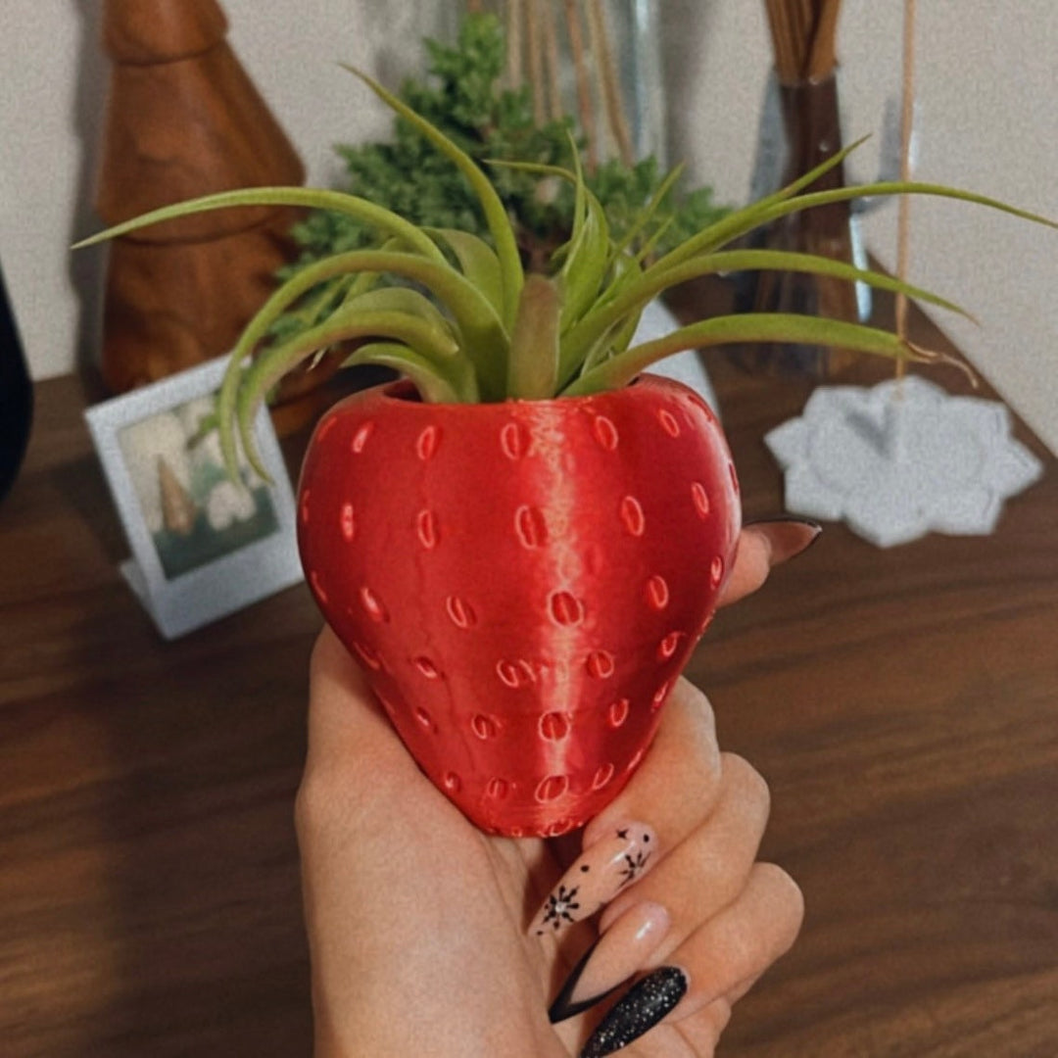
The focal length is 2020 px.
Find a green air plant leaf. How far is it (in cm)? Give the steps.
Position in the image: (719, 265)
Edge pixels: (567, 335), (964, 310)
Span in pixels = √((964 - 567)² + (335 - 310)²) = 398 px
True span ≈ 7.0 cm
Depth = focal length × true span / span in pixels = 2020 × 7.0 / 398 = 35.5 cm
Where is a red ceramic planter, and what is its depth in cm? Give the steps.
Position in the image: (520, 579)
Edge pixels: (492, 405), (558, 833)
Span in pixels = √((558 - 492)² + (833 - 405)²) = 433 px
True span ≈ 8.0 cm
Depth = focal length × true span / span in pixels = 2020 × 8.0 / 433 = 37.3 cm
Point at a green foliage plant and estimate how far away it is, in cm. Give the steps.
Position in the image: (483, 141)
Edge pixels: (346, 167), (711, 192)
Span in pixels = √((711 - 346)² + (192 - 167)²) = 366 px
True span ≈ 10.7 cm
Depth = focal length × true span / span in pixels = 2020 × 10.7 / 366 = 59.1 cm
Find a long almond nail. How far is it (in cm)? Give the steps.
Position in the image: (597, 877)
Edge pixels: (534, 933), (651, 829)
Span in pixels = √((651 - 534)² + (933 - 829)²) = 157 px
True span ≈ 3.1 cm
Depth = focal length × true span / span in pixels = 2020 × 3.1 / 157 = 39.9 cm
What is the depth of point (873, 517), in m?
0.604
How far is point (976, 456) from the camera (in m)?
0.632
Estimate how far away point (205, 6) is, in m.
0.614
